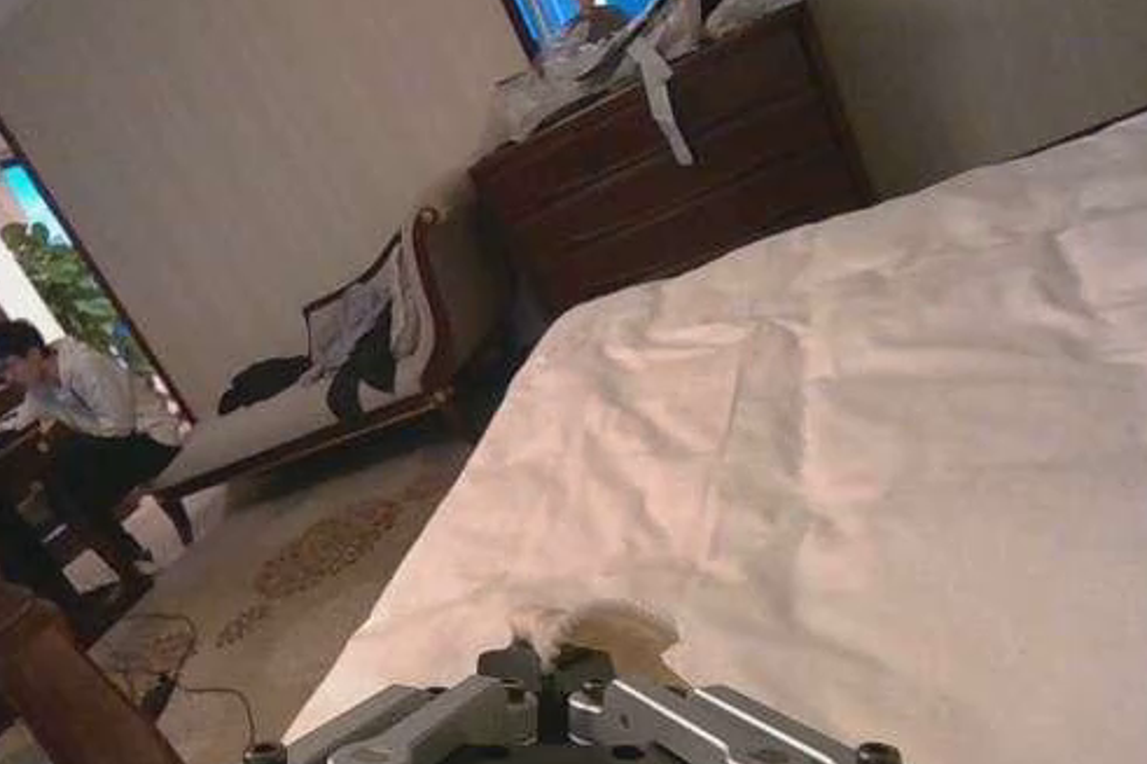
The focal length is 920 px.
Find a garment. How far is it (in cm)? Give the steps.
Location: (96, 396)
Endpoints: (83, 430), (88, 348)
Size in pixels = √((88 - 83)² + (430 - 348)²) = 82 px
Physical size ≈ 33.4 cm
Distance = focal length × physical size / size in pixels = 920 × 33.4 / 82 = 374.7 cm
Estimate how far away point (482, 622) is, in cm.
86.0
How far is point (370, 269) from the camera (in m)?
3.989
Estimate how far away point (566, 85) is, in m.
3.008
